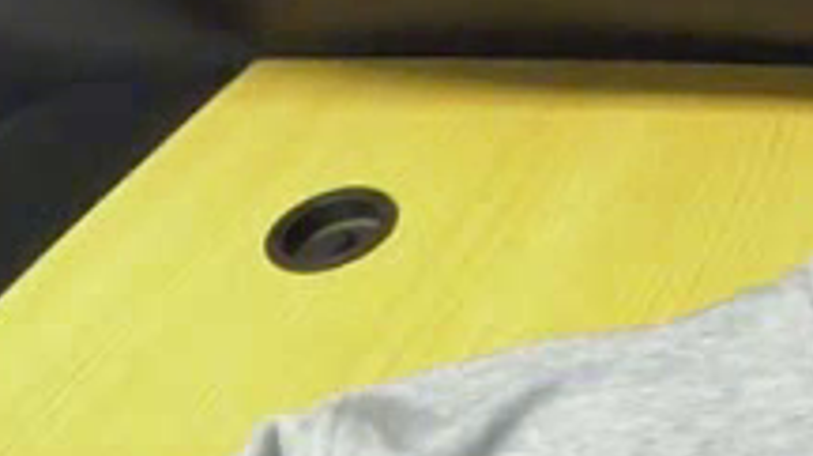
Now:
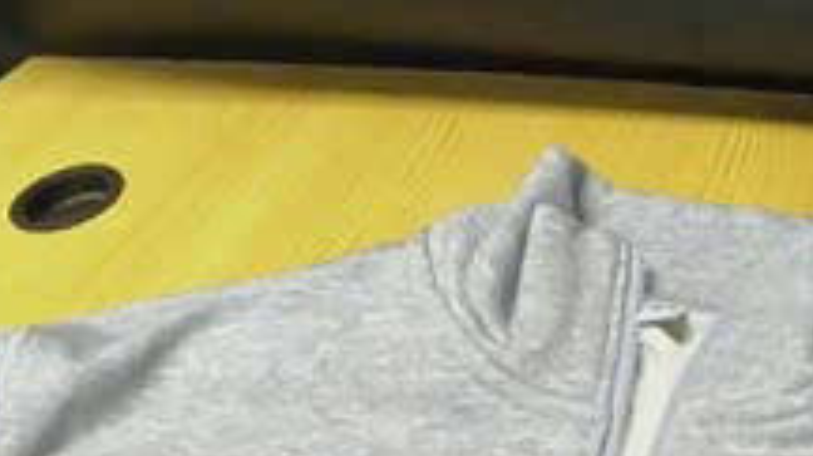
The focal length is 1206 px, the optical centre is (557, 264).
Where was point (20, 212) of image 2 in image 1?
[278, 247]
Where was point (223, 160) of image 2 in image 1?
[512, 178]
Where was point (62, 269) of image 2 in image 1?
[342, 317]
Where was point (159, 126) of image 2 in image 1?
[426, 138]
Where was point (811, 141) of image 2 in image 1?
out of view
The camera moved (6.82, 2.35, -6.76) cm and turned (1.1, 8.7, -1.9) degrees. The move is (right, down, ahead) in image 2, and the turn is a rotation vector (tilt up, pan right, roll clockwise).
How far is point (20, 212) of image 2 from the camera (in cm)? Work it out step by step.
Match in image 1: (278, 247)
Lens distortion: too large to triangulate
Depth ≈ 51.9 cm
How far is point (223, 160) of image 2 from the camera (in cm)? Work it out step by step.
Match in image 1: (512, 178)
Lens distortion: too large to triangulate
Depth ≈ 54.2 cm
